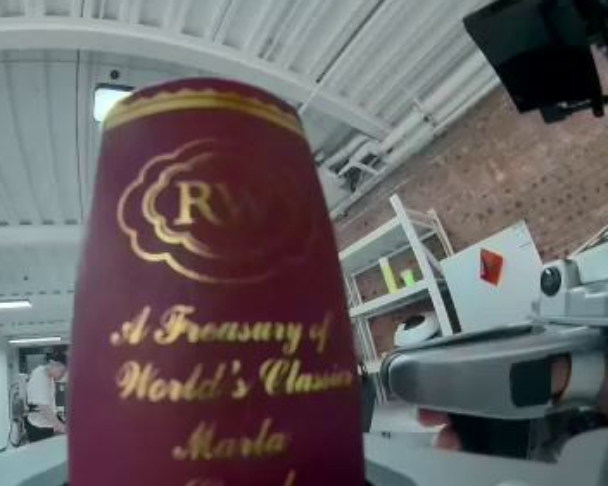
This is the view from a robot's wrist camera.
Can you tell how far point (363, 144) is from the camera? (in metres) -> 2.264 metres
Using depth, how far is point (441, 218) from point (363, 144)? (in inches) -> 33.6 inches
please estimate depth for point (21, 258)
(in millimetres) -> 1897 millimetres
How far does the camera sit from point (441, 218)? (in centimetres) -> 219.1 centimetres
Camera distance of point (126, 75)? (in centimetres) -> 121.2 centimetres
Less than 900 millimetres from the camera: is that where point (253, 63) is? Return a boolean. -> false
